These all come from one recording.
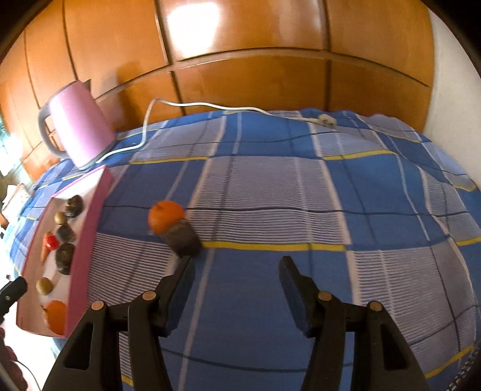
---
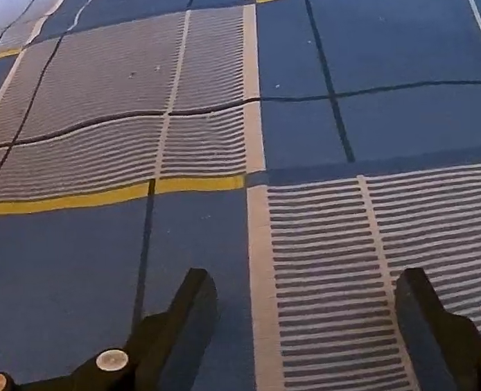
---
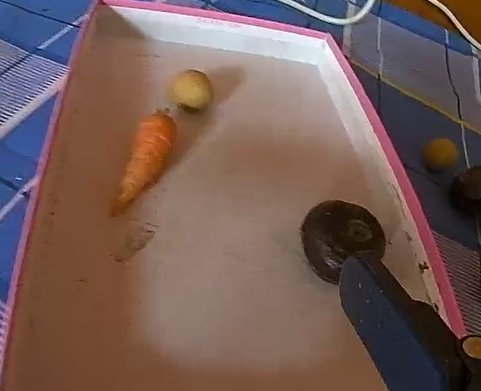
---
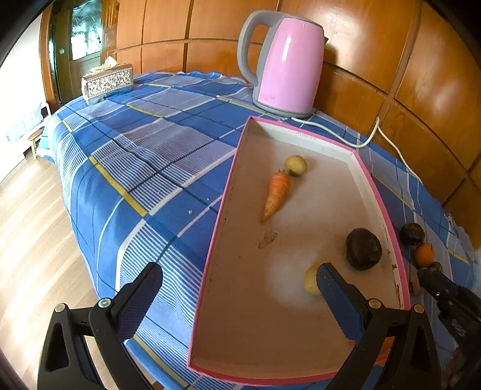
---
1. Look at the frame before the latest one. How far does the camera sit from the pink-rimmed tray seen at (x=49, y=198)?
0.182m
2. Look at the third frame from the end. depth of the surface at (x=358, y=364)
0.109m
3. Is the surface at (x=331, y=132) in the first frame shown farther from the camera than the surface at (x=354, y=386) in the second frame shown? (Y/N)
Y
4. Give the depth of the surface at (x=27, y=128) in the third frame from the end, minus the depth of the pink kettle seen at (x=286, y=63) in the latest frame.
-0.056m
